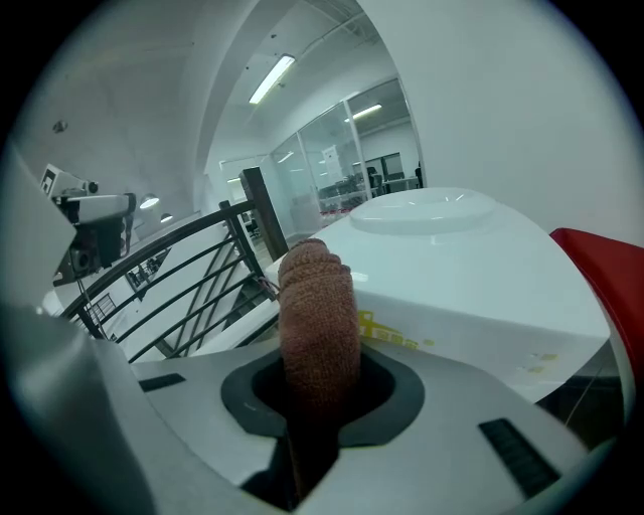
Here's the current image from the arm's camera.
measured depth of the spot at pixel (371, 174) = 2.915 metres
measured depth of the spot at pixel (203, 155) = 1.722 metres
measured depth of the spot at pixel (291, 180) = 3.393 metres
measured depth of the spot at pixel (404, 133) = 3.745 metres
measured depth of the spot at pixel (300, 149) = 2.781 metres
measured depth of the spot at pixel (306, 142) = 2.615 metres
